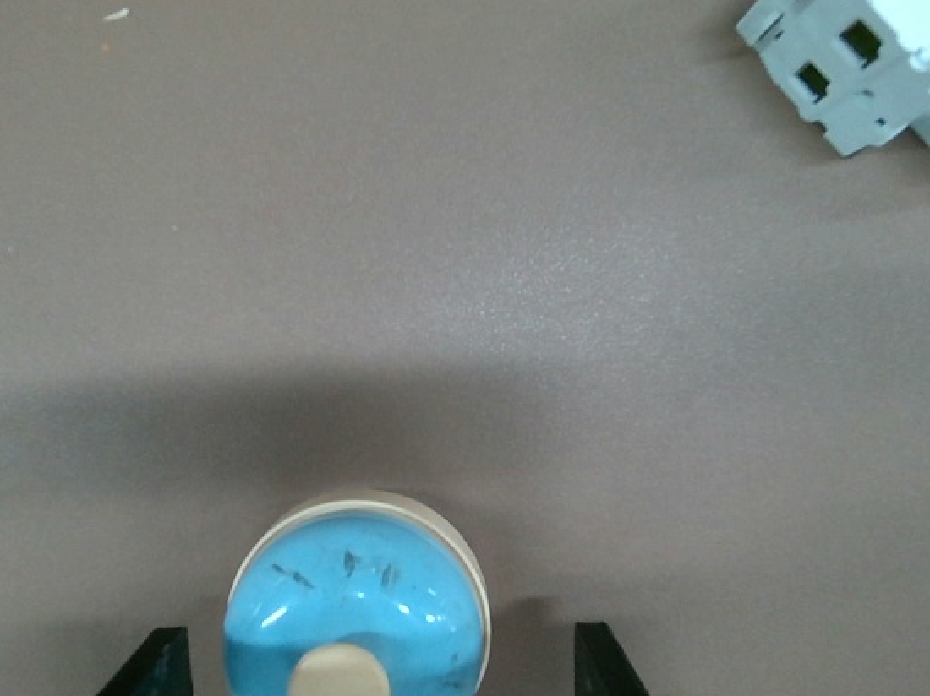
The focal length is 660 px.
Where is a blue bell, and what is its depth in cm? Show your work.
Location: (357, 656)
Opposite edges: (225, 636), (487, 636)
Size in the image = 487 − 225 = 262 px
Real size ≈ 5.3 cm
Depth = focal length × real size ÷ size in the image = 660 × 5.3 ÷ 262 = 13.4 cm
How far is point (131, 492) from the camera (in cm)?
16.2
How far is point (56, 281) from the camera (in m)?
0.160
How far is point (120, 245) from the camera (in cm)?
15.9
